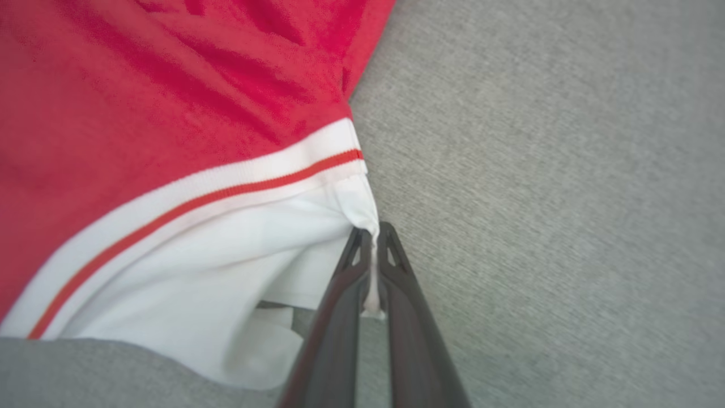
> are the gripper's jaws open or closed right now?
nearly closed, pinching fabric
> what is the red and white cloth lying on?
a grey surface
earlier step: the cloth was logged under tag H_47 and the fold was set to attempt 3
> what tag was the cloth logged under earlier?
it was logged under tag H_47.
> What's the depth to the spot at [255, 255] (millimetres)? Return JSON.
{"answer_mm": 101}
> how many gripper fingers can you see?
two
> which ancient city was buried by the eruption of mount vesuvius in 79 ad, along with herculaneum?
pompeii was buried by that eruption.
